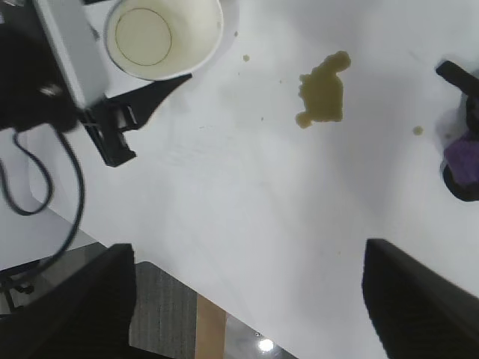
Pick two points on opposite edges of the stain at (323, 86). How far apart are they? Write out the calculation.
True size ~ 5.5 cm
Edge pixels: (320, 121), (326, 57)
Size in pixels = sqrt((326 - 320)**2 + (121 - 57)**2) = 64 px
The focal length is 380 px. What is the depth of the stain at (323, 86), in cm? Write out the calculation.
Depth = focal length * true size / size in pixels = 380 * 5.5 / 64 = 32.7 cm
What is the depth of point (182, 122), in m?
0.464
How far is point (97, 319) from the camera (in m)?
0.094
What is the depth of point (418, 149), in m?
0.294
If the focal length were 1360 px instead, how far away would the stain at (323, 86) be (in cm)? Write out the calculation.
Depth = focal length * true size / size in pixels = 1360 * 5.5 / 64 = 116.9 cm
